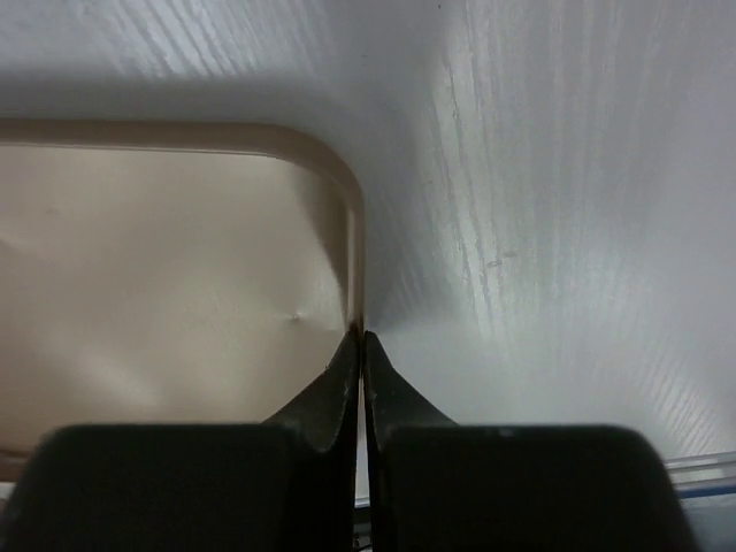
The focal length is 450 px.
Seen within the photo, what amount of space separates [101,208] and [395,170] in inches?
3.06

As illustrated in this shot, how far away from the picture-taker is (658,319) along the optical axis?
158mm

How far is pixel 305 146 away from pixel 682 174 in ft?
0.31

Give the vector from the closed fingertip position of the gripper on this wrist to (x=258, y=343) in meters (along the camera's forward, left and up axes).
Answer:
(0.013, 0.037, -0.003)

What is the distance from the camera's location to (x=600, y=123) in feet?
0.34

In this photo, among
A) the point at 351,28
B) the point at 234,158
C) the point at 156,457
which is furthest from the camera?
the point at 234,158

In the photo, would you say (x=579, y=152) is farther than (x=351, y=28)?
Yes

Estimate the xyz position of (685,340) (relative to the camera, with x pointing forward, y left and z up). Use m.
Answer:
(0.169, -0.122, -0.024)

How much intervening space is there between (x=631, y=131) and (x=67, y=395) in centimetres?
21.9

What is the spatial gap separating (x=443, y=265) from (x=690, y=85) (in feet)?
0.23

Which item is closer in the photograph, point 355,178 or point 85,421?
point 355,178

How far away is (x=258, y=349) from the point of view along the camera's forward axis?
0.539ft

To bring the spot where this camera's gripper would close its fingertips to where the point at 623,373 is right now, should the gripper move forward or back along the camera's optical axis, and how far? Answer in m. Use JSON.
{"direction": "forward", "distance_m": 0.036}

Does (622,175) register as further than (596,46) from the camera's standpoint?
Yes

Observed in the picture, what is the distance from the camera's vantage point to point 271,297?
14.4cm

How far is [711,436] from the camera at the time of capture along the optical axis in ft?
0.77

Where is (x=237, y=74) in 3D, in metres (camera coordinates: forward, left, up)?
(0.092, 0.026, 0.042)

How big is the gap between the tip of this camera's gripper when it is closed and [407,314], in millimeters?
18

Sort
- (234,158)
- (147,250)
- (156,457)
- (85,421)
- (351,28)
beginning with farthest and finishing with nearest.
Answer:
(85,421), (147,250), (234,158), (351,28), (156,457)

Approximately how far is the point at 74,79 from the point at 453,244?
98mm

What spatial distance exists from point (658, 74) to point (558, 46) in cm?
2.4

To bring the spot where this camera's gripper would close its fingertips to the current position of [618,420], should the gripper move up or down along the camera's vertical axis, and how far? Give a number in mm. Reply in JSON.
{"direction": "down", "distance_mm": 49}

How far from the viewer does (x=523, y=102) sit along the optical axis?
98mm

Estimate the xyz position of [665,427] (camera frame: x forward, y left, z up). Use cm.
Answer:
(22.5, -15.2, -7.6)

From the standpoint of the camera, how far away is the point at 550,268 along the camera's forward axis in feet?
0.45

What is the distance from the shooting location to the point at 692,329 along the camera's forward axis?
0.16 metres

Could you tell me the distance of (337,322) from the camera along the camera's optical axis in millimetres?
152
